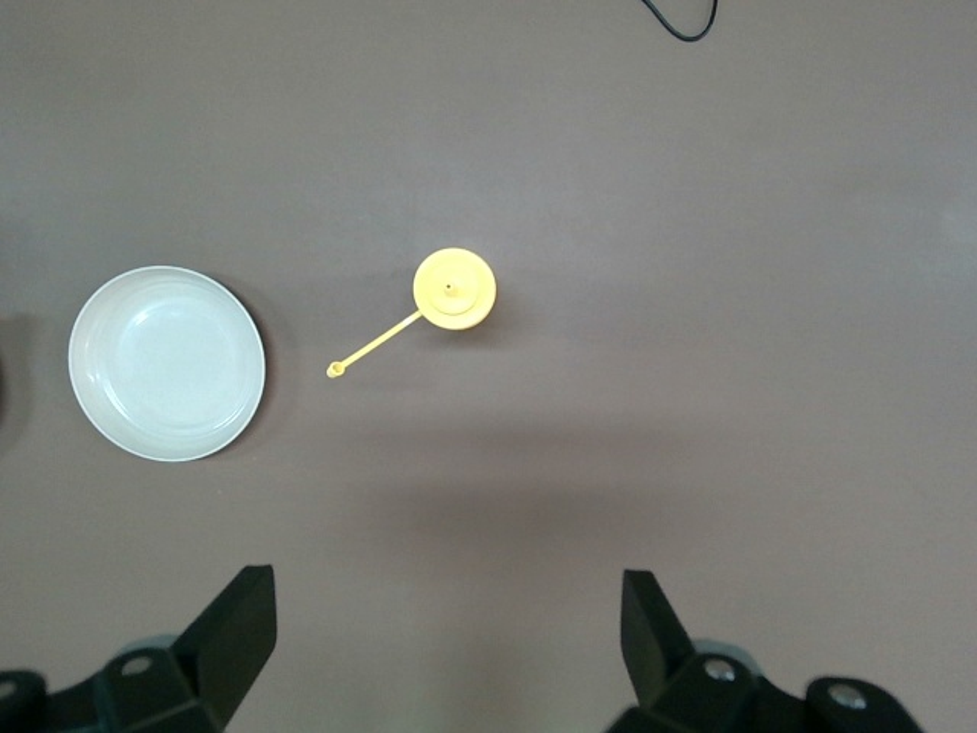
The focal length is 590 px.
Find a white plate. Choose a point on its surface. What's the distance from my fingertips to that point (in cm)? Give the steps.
Where the fingertips would meet: pixel (453, 584), depth ~ 16.4 cm
White plate: pixel (164, 347), depth ~ 60.9 cm
Ahead = object depth - fingertip depth = 60.9 - 16.4 = 44.5 cm
Right of the fingertips ~ -32.9 cm
Down from the fingertips ~ -8.2 cm
Straight-line distance = sqrt(ahead**2 + right**2 + down**2) = sqrt(44.5**2 + (-32.9)**2 + (-8.2)**2) = 55.9 cm
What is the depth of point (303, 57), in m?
0.58
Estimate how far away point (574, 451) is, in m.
0.63
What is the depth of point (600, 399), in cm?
62.2
